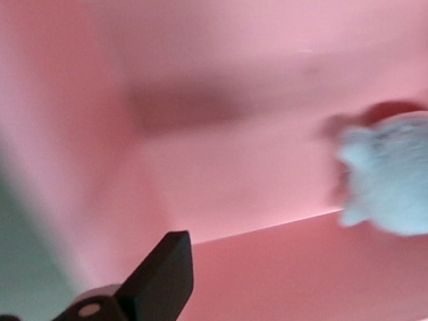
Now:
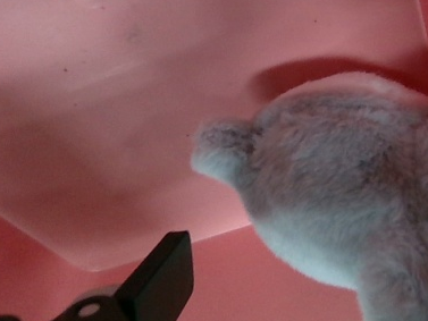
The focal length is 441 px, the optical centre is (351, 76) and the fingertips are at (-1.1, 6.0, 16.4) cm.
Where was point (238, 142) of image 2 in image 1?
[370, 140]
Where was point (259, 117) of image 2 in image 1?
[385, 126]
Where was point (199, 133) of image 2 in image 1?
[342, 133]
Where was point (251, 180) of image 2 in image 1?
[378, 163]
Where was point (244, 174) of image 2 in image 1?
[372, 159]
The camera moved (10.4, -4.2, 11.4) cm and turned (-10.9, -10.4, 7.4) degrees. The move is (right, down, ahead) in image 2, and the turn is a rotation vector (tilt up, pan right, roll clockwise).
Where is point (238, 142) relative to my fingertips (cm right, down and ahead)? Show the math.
Match in image 1: (370, 140)
Lens distortion: small
Corrected for the turn = (370, 140) rotated by (10.9, 10.4, -7.4) degrees = (454, 48)
Shift in x = 454 - 238 = 216 px
Pixels from centre = 454 - 351 = 103 px
Depth = (focal length × move right - pixels from centre × move ahead) / shift = (441 × 10.4 - 103 × 11.4) / 216 = (4586.4 - 1174.2) / 216 = 3412.2 / 216 = 15.8 cm
Right of the camera = (x - centre x) × depth / focal length = (238 - 351) × 15.8 / 441 = -4.0 cm
Down from the camera = (y - centre y) × depth / focal length = (142 - 76) × 15.8 / 441 = 2.4 cm
Offset = (right, down, depth) - fingertips = (-4.0, 2.4, 15.8) - (-1.1, 6.0, 16.4) = (-2.9, -3.6, -0.6) cm
Is that point where the fingertips would close? no
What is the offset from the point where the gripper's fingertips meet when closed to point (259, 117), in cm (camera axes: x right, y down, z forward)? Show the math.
Match in image 1: (385, 126)
Lens distortion: small
Corrected for the turn = (385, 126) rotated by (10.9, 10.4, -7.4) degrees = (468, 32)
Shift in x = 468 - 259 = 209 px
Pixels from centre = 468 - 351 = 117 px
Depth = (focal length × move right - pixels from centre × move ahead) / shift = (441 × 10.4 - 117 × 11.4) / 209 = (4586.4 - 1333.8) / 209 = 3252.6 / 209 = 15.6 cm
Right of the camera = (x - centre x) × depth / focal length = (259 - 351) × 15.6 / 441 = -3.3 cm
Down from the camera = (y - centre y) × depth / focal length = (117 - 76) × 15.6 / 441 = 1.5 cm
Offset = (right, down, depth) - fingertips = (-3.3, 1.5, 15.6) - (-1.1, 6.0, 16.4) = (-2.2, -4.5, -0.8) cm
Is that point where the fingertips would close? no
